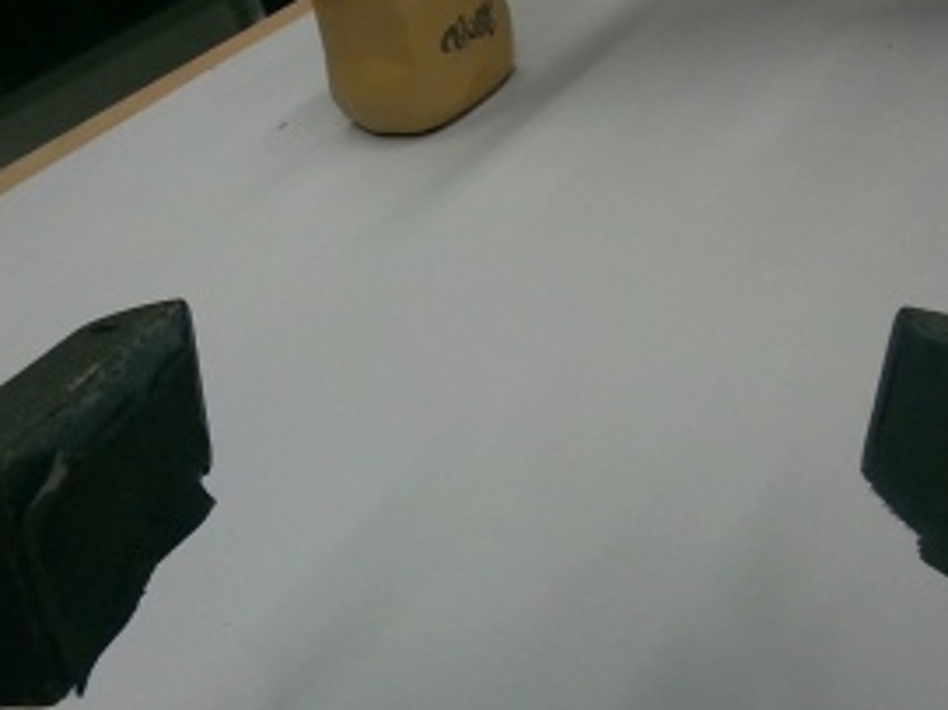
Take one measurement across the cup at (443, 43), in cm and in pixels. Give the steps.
Real size ≈ 8.0 cm
Edge pixels: (323, 43), (512, 43)
Size in the image = 512 - 323 = 189 px
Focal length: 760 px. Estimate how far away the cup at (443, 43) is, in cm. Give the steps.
Depth = focal length · real size / size in the image = 760 · 8.0 / 189 = 32.2 cm
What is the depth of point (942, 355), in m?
0.081
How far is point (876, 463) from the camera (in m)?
0.093
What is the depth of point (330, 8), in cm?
29.7
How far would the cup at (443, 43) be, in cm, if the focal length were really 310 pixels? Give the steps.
Depth = focal length · real size / size in the image = 310 · 8.0 / 189 = 13.1 cm
